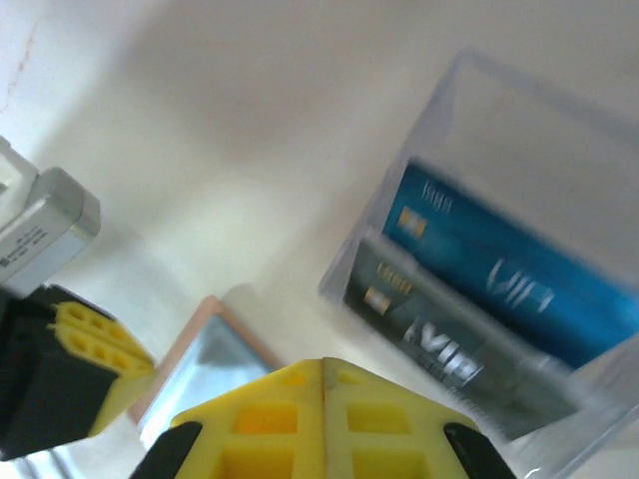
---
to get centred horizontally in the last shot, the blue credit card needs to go left.
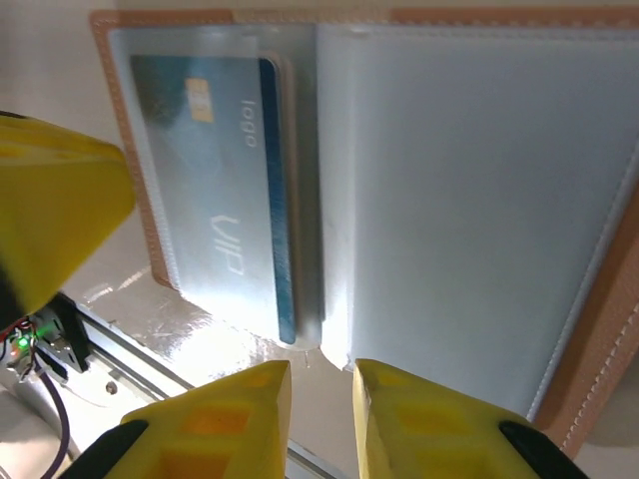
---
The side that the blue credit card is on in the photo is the left.
